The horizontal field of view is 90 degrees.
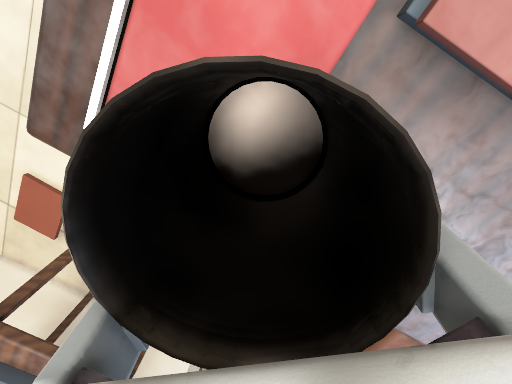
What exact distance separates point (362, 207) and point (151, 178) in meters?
0.092

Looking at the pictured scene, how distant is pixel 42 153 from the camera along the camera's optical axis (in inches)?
52.05

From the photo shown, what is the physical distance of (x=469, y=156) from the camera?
35.4 cm

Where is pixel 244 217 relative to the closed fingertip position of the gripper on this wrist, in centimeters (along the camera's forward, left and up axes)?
(3.3, 1.4, -1.0)

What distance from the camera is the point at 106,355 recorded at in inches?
3.13

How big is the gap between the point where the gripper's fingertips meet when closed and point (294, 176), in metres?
0.063

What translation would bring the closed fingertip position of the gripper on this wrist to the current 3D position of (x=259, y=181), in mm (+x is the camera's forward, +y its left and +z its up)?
(59, 4, 16)

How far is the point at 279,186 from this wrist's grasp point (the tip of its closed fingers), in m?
0.062

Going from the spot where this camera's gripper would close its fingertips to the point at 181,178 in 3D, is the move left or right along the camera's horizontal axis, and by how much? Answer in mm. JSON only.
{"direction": "left", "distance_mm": 49}

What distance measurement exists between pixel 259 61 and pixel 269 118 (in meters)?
0.140

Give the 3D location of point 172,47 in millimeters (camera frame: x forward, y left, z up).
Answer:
(318, 104, 180)

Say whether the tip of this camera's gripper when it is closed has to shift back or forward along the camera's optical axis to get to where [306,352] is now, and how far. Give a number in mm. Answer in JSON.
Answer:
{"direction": "back", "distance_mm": 58}

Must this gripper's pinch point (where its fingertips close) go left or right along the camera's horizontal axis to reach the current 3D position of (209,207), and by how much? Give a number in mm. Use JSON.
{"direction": "left", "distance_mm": 36}

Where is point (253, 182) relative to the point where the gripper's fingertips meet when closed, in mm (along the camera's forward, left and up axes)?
(60, 8, 15)

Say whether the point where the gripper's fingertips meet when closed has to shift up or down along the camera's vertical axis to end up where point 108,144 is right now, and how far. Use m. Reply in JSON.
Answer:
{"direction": "up", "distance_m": 0.020}

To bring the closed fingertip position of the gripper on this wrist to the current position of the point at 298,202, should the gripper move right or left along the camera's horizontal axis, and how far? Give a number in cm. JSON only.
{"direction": "right", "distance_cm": 2.5}

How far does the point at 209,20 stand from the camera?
0.989ft

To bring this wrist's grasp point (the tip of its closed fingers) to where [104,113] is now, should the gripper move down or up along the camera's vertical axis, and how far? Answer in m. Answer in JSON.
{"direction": "up", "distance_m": 0.024}

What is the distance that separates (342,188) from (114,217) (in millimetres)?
108

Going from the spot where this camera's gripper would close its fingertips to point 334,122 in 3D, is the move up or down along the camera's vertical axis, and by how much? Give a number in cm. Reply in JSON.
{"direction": "up", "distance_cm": 4.6}
